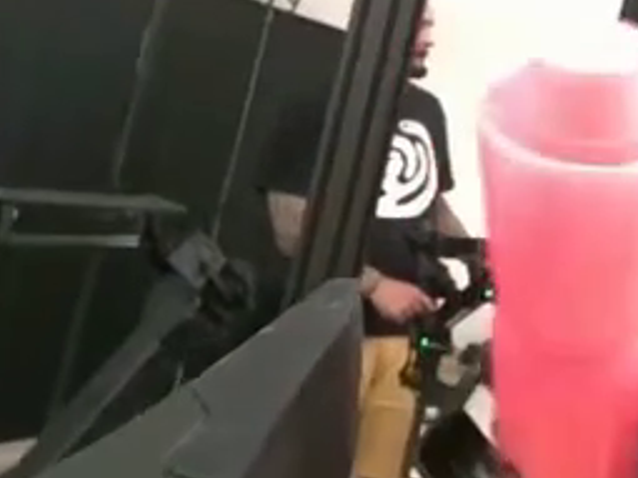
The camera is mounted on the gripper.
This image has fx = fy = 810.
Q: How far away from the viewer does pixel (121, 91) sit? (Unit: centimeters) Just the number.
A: 281.3
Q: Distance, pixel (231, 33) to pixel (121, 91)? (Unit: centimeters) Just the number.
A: 52.5
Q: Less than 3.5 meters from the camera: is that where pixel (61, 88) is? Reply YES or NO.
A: YES
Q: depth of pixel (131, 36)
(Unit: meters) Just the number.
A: 2.833
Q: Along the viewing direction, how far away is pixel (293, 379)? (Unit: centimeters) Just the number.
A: 7.9
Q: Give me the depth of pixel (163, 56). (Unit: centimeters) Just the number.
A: 292.1
